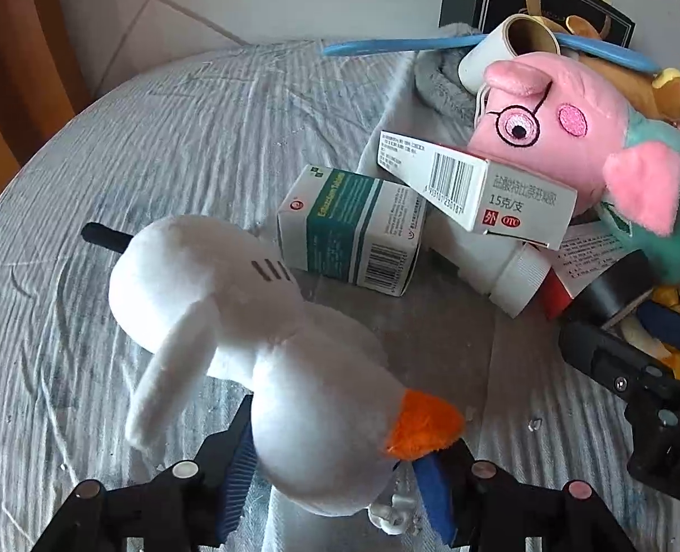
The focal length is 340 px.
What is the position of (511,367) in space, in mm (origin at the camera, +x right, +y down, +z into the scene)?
(75, 38, 132)

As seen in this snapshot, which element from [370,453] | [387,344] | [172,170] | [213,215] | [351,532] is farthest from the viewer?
[172,170]

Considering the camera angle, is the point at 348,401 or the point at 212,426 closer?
the point at 348,401

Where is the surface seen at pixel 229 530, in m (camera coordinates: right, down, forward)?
(-0.027, 0.060, 0.062)

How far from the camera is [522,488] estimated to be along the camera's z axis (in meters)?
0.065

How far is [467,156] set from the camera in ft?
0.303

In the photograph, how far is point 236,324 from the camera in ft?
0.282

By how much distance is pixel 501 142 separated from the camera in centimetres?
14.7

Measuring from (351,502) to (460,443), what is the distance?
0.118ft

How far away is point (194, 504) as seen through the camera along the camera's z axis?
61 millimetres

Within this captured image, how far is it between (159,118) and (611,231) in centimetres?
36.9

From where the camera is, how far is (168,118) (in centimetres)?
26.6

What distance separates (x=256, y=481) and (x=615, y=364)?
137 mm

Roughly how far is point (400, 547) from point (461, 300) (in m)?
0.110

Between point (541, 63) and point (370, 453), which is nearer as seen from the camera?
point (370, 453)

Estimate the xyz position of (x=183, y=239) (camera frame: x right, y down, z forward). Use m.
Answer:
(-0.047, -0.012, 0.096)

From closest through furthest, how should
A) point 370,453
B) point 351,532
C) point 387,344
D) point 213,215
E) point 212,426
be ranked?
1. point 370,453
2. point 351,532
3. point 212,426
4. point 387,344
5. point 213,215

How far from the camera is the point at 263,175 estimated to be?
206 millimetres

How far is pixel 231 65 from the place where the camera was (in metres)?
0.346

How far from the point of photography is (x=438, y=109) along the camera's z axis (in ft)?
0.836

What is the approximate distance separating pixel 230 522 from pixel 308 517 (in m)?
0.042

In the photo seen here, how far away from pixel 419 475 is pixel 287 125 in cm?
24.4

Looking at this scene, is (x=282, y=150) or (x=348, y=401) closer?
(x=348, y=401)
